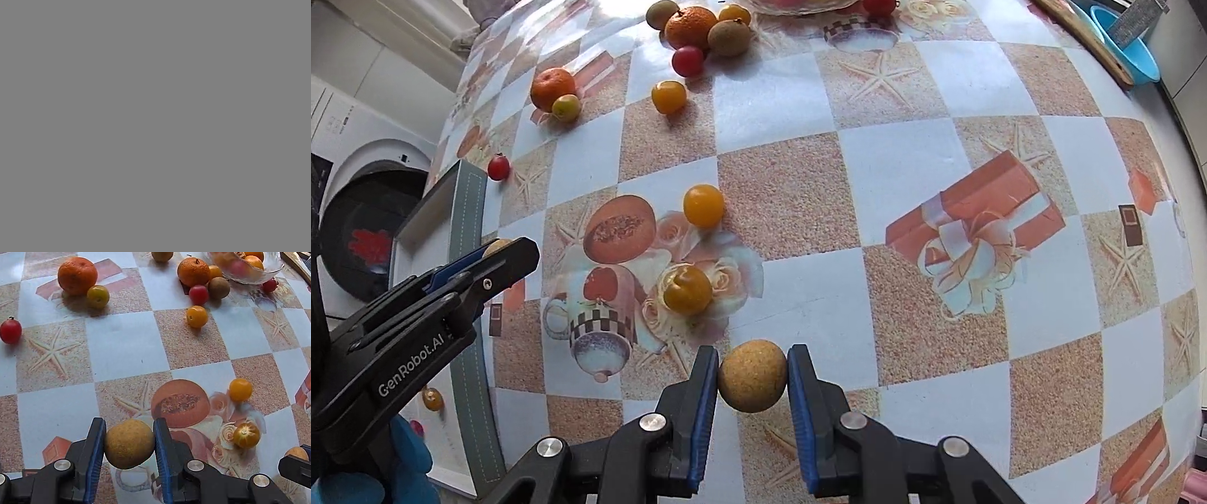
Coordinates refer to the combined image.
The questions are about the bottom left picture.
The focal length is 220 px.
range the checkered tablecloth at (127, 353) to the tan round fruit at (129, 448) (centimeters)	10.0
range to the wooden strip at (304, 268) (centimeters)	33.7
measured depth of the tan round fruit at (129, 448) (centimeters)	10.3
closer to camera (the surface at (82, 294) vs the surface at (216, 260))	surface at (82, 294)
